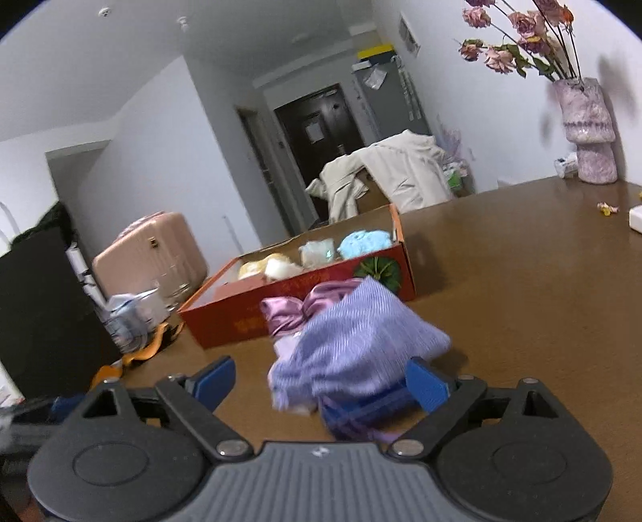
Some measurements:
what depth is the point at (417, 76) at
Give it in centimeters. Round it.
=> 203 cm.
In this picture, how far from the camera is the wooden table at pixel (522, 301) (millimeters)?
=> 246 mm.
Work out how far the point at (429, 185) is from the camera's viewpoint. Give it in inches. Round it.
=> 41 in.
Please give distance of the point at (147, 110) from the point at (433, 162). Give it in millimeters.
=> 3120 mm.
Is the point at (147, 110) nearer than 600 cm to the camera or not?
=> Yep.
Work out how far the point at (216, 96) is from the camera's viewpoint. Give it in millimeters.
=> 2677 mm.
